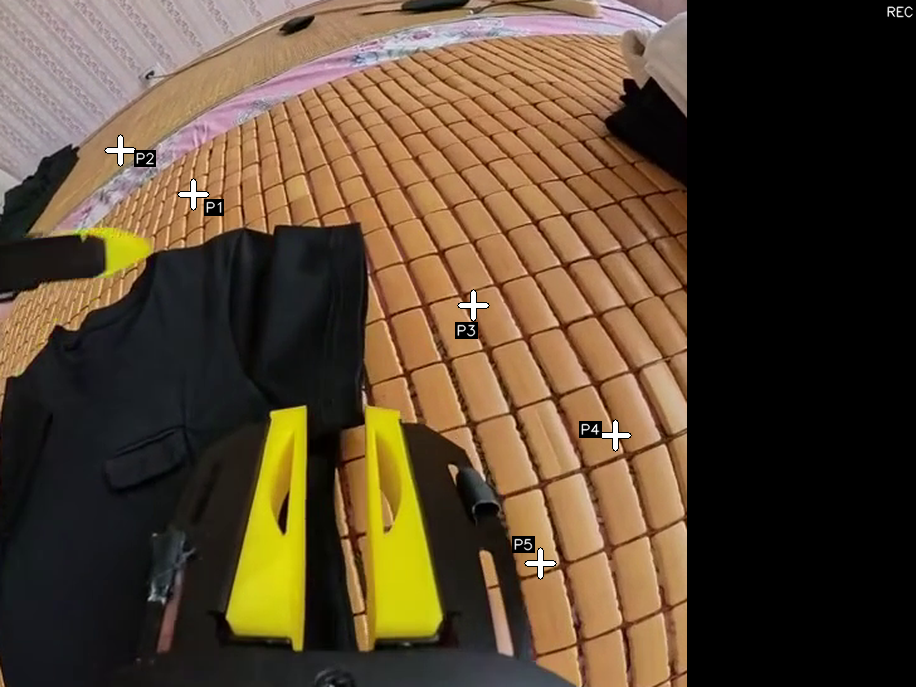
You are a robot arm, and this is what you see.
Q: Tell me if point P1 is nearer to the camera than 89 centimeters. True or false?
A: true
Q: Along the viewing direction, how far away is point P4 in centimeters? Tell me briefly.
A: Maybe 19.0 centimeters.
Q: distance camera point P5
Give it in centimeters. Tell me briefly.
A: It's 16.9 centimeters away.
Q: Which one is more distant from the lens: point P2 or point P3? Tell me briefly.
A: Point P2 is the more distant one.
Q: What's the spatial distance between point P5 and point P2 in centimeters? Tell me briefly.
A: It comes to 145.7 centimeters.
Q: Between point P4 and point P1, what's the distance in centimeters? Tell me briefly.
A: approx 63.0 centimeters
